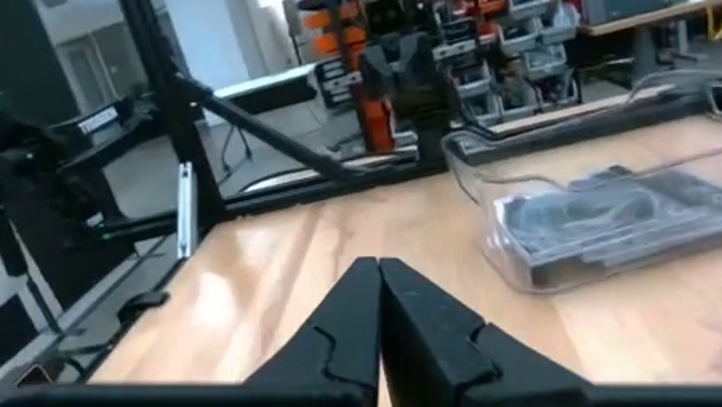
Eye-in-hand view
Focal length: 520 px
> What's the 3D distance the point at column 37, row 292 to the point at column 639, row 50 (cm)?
About 290.3 centimetres.
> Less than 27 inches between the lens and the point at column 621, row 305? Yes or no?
Yes.
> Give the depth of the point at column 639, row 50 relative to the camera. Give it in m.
About 2.167 metres.
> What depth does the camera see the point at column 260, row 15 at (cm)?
About 421.0 centimetres.
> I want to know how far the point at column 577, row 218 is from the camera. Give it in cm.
About 46.4 centimetres.
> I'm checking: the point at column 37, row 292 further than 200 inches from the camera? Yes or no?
No.
